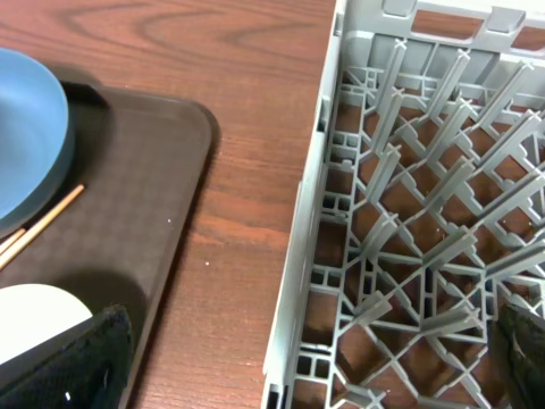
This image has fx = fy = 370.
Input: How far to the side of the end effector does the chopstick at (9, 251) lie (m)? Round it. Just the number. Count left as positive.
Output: 0.25
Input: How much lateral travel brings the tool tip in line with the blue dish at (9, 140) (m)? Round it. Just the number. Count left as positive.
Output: 0.29
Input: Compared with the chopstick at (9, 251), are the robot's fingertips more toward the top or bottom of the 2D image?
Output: bottom
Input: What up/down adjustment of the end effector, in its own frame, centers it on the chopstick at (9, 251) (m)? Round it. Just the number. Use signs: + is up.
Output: -0.09
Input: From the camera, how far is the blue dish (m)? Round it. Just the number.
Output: 0.35
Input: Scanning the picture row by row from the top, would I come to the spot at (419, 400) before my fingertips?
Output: no
